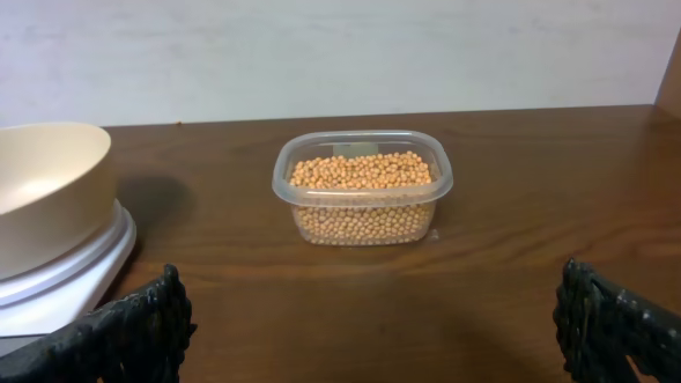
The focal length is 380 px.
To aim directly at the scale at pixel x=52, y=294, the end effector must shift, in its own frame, down.
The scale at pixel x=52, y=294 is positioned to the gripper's left.
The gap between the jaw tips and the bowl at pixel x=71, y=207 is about 11 inches.
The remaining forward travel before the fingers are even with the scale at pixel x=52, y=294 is 6 inches.
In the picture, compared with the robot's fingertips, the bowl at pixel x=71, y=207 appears higher.
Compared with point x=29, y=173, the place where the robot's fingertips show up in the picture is lower.
